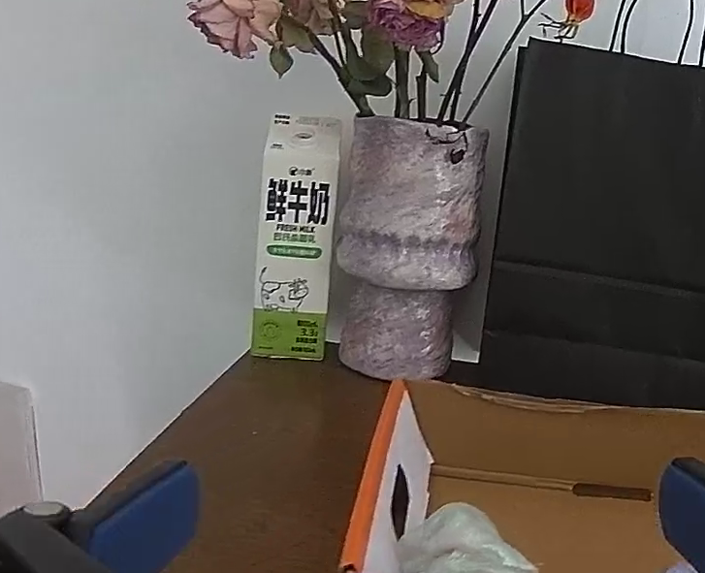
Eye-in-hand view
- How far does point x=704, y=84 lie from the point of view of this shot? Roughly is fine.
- about 58 centimeters
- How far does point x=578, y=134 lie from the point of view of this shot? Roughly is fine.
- about 61 centimeters
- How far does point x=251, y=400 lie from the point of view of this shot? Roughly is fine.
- about 62 centimeters
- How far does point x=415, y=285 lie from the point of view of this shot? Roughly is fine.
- about 65 centimeters
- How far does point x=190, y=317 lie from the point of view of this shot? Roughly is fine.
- about 85 centimeters
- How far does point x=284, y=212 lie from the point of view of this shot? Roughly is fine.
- about 69 centimeters
